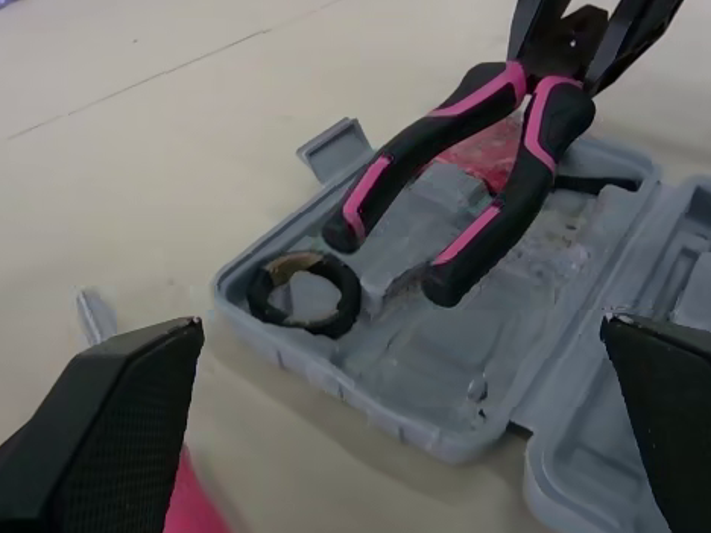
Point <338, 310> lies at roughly 22.7cm from the camera.
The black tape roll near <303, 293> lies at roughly 23.6cm from the camera.
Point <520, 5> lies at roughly 23.8cm from the camera.
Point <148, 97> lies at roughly 37.7cm from the camera.
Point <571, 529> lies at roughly 16.3cm from the camera.
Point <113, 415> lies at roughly 6.7cm from the camera.
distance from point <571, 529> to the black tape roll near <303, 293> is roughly 12.7cm
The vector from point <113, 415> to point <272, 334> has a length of 14.8cm.
